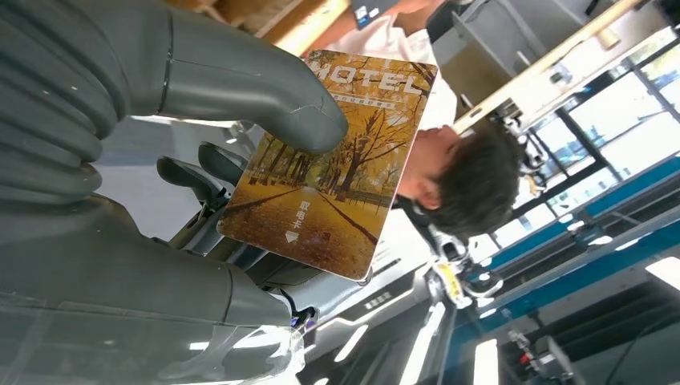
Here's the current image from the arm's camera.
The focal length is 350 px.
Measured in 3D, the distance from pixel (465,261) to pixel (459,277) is fifteen centimetres.
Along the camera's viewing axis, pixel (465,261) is two hundred four centimetres out.
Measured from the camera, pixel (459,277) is two hundred thirteen centimetres away.
